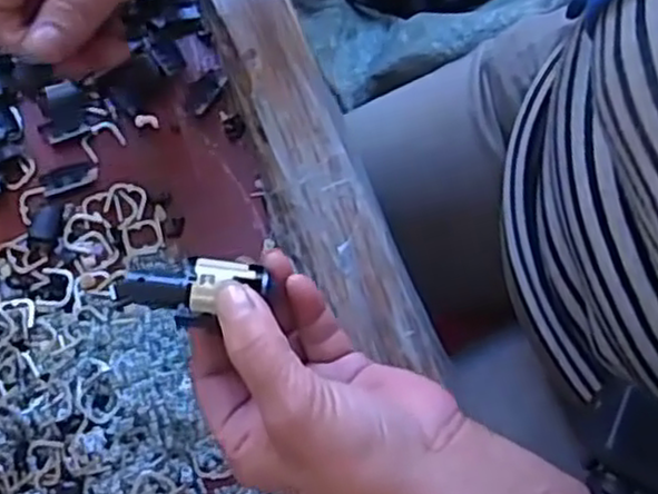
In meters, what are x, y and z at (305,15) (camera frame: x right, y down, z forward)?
(-0.020, -0.194, 0.667)

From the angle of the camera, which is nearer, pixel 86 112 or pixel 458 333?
pixel 86 112

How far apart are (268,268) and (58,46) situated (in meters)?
0.124

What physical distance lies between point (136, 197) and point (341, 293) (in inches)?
4.46

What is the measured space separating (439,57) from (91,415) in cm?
40.2

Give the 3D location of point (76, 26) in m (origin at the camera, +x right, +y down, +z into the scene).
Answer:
(-0.100, -0.088, 0.318)

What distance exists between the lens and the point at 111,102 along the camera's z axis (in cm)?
40.6

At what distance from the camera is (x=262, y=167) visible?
15.61 inches

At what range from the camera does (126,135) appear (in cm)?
40.2

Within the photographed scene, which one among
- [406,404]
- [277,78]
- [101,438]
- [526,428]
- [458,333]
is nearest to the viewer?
[406,404]

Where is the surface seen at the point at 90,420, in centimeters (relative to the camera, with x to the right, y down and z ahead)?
(-10.6, 7.7, 36.0)

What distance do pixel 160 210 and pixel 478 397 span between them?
237mm

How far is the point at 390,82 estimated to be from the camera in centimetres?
64.2

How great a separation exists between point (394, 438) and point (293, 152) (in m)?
0.173

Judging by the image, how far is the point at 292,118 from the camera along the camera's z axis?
391 mm

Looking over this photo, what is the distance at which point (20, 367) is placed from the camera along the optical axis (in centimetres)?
36.8

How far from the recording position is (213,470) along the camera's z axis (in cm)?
36.5

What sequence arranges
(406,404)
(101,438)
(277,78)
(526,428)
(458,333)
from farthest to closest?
(458,333)
(526,428)
(277,78)
(101,438)
(406,404)

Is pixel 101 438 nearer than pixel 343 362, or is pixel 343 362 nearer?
pixel 343 362

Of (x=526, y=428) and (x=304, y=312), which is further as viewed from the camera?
(x=526, y=428)

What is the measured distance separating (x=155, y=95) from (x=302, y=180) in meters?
0.091

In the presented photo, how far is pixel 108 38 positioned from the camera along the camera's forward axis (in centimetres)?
34.4

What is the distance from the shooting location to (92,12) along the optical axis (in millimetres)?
319
